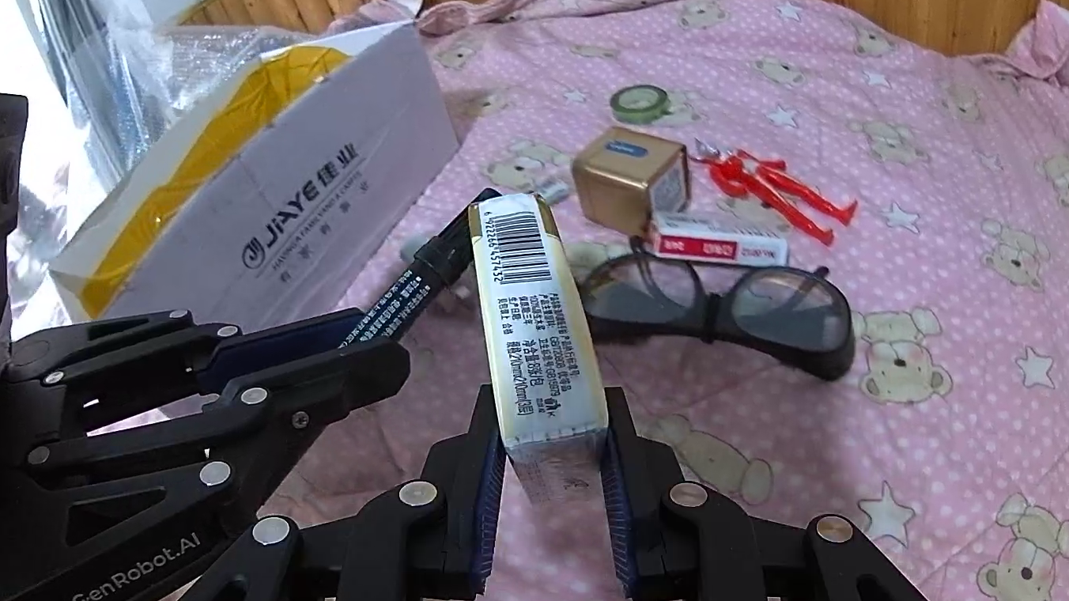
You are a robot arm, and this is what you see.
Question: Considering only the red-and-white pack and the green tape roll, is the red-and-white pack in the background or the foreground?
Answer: the foreground

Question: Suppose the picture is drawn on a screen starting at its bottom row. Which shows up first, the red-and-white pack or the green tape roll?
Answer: the red-and-white pack

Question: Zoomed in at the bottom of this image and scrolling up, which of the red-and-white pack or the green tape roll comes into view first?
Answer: the red-and-white pack

